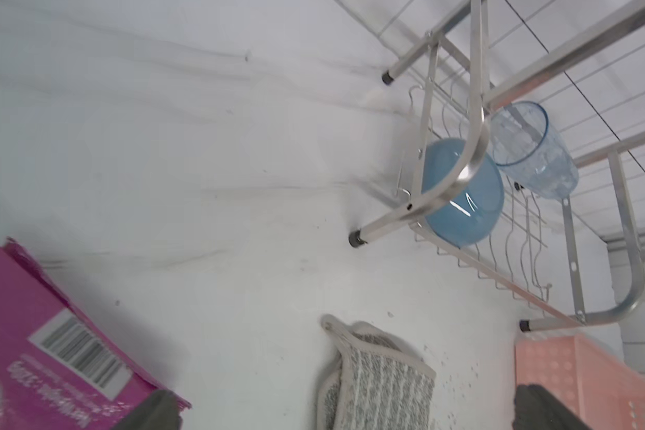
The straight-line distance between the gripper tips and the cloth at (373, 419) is 0.263 m.
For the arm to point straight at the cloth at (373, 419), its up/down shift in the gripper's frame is 0.220 m down.
